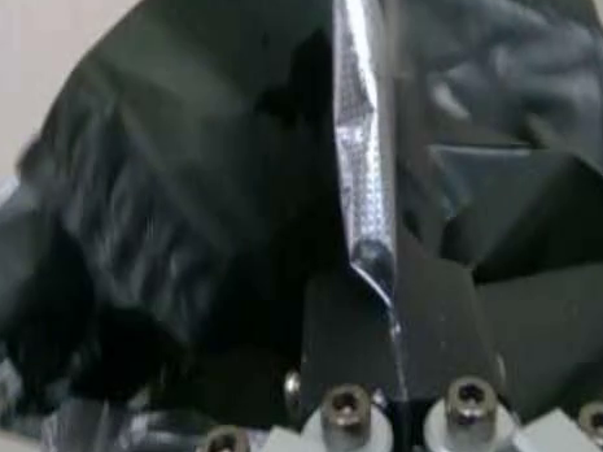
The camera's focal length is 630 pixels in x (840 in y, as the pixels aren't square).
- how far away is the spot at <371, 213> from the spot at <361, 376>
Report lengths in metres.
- 0.028 metres.
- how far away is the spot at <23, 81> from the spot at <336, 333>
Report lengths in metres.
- 0.499 metres.
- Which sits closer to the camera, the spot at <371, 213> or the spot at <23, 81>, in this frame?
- The spot at <371, 213>.
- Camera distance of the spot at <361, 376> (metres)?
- 0.104 metres.
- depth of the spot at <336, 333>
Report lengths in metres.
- 0.113 metres.
